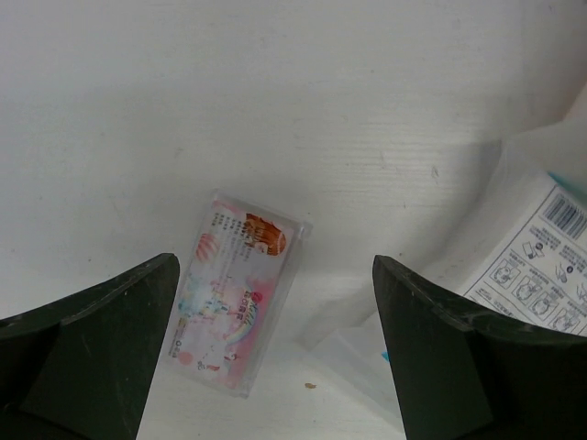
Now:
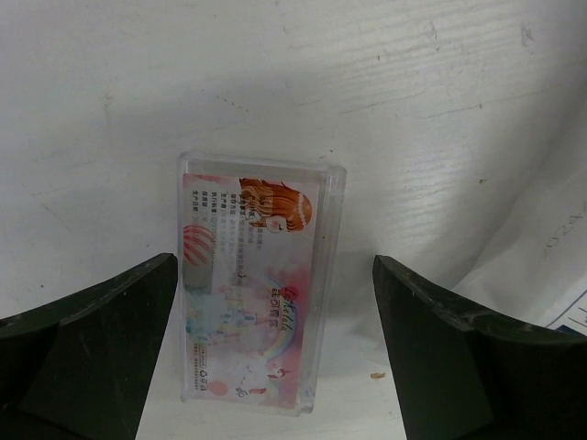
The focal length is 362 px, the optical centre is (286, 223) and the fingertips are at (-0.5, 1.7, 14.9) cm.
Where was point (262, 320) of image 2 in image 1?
[233, 312]
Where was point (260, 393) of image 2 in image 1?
[214, 370]
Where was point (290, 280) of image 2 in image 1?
[259, 288]
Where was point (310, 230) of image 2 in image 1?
[281, 257]
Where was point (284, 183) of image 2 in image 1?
[273, 223]
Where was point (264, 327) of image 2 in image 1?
[232, 318]
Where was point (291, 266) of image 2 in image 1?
[263, 278]
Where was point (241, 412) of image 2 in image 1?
[196, 382]
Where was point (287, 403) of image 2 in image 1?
[231, 384]
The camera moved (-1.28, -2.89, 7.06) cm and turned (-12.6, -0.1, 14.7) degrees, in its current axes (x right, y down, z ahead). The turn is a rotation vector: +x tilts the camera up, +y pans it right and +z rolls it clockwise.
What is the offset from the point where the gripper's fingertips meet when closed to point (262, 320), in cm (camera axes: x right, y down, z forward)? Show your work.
Same point in image 1: (233, 312)
Lens distortion: small
With the camera's turn undone = (233, 312) rotated by (12.6, 0.1, -14.7) degrees = (249, 241)
Disparity in y = 241 − 320 = -79 px
Pixels from centre = 241 − 223 = 18 px
Depth = (focal length × move down − pixels from centre × move ahead) ÷ disparity = (362 × (-2.89) − 18 × 7.06) ÷ (-79) = (-1046.18 − 127.08) ÷ (-79) = -1173.26 ÷ (-79) = 14.9 cm
Right of the camera = (x − centre x) × depth ÷ focal length = (262 − 286) × 14.9 ÷ 362 = -1.0 cm
Down from the camera = (y − centre y) × depth ÷ focal length = (320 − 223) × 14.9 ÷ 362 = 4.0 cm
Offset = (right, down, depth) − fingertips = (-1.0, 4.0, 14.9) − (-0.5, 1.7, 14.9) = (-0.5, 2.3, 0.0) cm
Would closing now pinch that exact spot? maybe
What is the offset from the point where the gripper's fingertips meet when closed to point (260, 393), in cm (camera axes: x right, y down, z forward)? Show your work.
Same point in image 1: (214, 370)
Lens distortion: small
With the camera's turn undone = (214, 370) rotated by (12.6, 0.1, -14.7) degrees = (247, 297)
Disparity in y = 297 − 393 = -96 px
Pixels from centre = 297 − 223 = 74 px
Depth = (focal length × move down − pixels from centre × move ahead) ÷ disparity = (362 × (-2.89) − 74 × 7.06) ÷ (-96) = (-1046.18 − 522.44) ÷ (-96) = -1568.62 ÷ (-96) = 16.3 cm
Right of the camera = (x − centre x) × depth ÷ focal length = (260 − 286) × 16.3 ÷ 362 = -1.2 cm
Down from the camera = (y − centre y) × depth ÷ focal length = (393 − 223) × 16.3 ÷ 362 = 7.7 cm
Offset = (right, down, depth) − fingertips = (-1.2, 7.7, 16.3) − (-0.5, 1.7, 14.9) = (-0.7, 6.0, 1.4) cm
Would closing now pinch that exact spot? no
